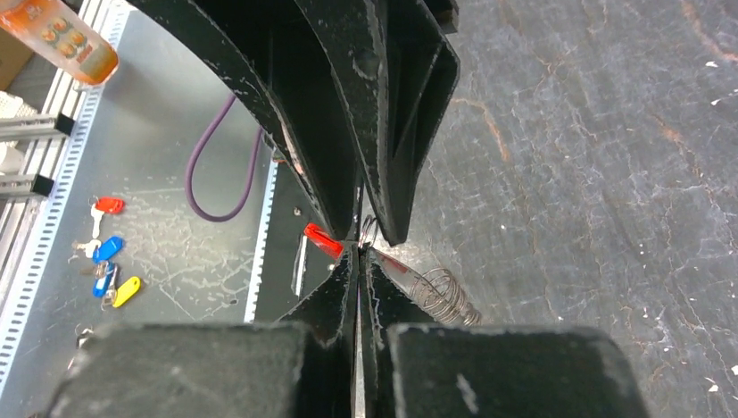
Q: In this picture, how far from the camera is the point at <293, 238>? (in inches) Leave out the unit.
A: 18.4
Q: What is the direct line distance between the point at <438, 220> and the point at <377, 288>? (in inches) Leave out the unit.
A: 13.6
Q: Distance from camera to the point at <714, 254>: does it exceed 7 in? True or false?
A: True
Q: The point at <438, 220> and the point at <142, 110>: how much farther off is the second one? (in inches) Leave out the unit.
A: 6.4
